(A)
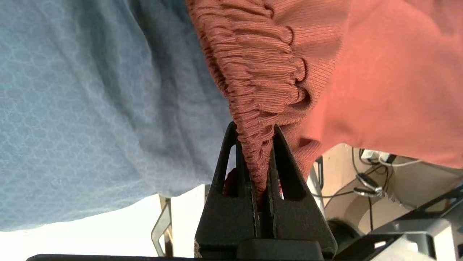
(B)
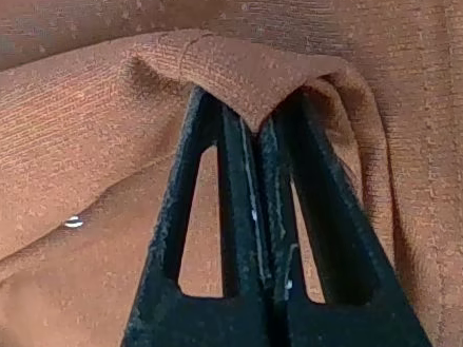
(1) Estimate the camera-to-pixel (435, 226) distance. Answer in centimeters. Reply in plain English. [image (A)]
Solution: It's 37.9 centimetres away.
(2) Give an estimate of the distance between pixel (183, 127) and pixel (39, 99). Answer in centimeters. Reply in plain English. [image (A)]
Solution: Roughly 9.0 centimetres.
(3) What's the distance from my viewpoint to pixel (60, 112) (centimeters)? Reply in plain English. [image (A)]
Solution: Roughly 14.6 centimetres from the viewpoint.
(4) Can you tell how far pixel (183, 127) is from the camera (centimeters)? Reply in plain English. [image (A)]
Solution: 18.4 centimetres.
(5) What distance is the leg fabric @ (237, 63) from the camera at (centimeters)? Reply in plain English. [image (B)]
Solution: That's 12.1 centimetres.
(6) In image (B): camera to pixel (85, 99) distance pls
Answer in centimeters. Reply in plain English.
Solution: 14.7 centimetres, roughly.
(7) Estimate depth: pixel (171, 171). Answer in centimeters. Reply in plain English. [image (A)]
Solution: I'd estimate 18.6 centimetres.
